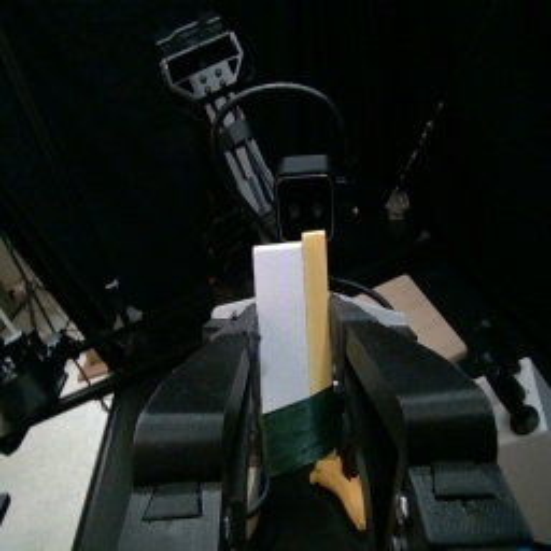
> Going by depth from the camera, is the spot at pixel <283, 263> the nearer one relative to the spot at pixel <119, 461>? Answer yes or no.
yes
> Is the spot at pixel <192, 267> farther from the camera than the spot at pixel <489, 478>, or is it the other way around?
That's the spot at pixel <192, 267>.
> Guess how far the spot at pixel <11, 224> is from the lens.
Depth: 735 millimetres.
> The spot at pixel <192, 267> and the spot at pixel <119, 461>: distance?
I get 399 millimetres.
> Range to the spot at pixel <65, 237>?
Close to 799 millimetres.
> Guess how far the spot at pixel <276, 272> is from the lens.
Estimated at 130 millimetres.
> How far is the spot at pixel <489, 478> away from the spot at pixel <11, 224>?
Around 921 millimetres, point to point.
